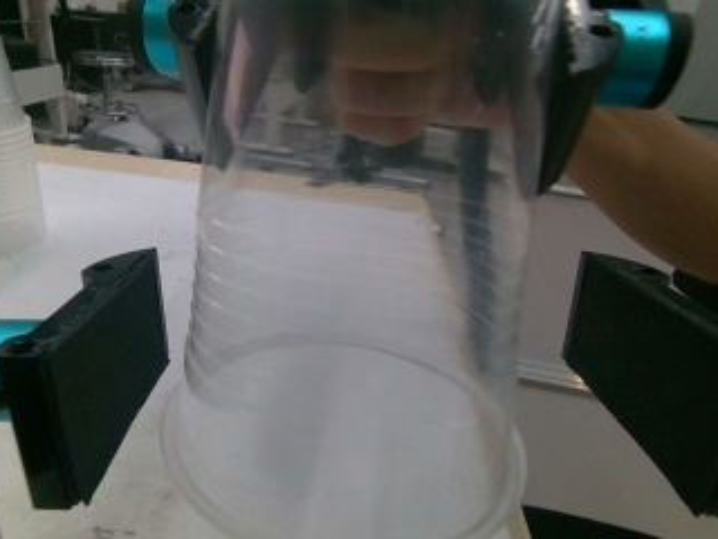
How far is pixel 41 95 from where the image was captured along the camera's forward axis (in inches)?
82.38

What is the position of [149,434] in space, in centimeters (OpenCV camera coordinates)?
(-10.0, 7.8, 22.3)

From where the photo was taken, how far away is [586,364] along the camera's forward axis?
101 millimetres

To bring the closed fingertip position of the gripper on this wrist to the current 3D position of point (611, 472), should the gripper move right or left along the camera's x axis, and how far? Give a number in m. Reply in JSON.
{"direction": "right", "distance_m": 0.477}

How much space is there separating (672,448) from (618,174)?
0.804ft

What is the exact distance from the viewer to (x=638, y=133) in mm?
275

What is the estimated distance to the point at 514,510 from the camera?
0.700 feet

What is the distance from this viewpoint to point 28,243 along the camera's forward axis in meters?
0.34

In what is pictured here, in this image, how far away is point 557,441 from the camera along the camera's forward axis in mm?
1009

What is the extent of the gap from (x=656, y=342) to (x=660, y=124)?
24.4cm

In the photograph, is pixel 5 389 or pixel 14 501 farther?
pixel 14 501

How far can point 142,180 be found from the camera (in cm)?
49.9

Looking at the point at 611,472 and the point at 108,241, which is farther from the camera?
the point at 611,472

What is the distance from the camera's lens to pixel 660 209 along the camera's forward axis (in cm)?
29.3

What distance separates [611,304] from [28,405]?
0.10 m

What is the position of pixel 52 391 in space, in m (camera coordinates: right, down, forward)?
(-0.042, 0.017, 0.063)

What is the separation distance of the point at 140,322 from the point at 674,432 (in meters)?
0.09

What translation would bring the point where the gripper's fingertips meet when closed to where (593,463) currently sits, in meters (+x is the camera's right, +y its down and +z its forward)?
(0.449, 0.368, 0.858)

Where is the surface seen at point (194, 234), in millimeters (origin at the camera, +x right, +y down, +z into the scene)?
(-142, -30, 408)

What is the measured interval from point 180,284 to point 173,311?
0.03m

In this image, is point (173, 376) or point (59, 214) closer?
point (173, 376)

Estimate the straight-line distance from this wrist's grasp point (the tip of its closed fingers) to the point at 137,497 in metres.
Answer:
0.15

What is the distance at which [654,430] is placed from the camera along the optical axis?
0.267 ft

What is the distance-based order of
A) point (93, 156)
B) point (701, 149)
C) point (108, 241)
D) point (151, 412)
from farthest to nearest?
point (93, 156) > point (108, 241) > point (701, 149) > point (151, 412)

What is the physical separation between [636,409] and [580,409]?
1.13 metres

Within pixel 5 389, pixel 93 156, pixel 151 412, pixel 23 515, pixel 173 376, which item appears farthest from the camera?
pixel 93 156

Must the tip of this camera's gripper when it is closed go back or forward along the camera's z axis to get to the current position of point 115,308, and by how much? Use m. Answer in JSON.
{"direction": "back", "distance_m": 0.033}
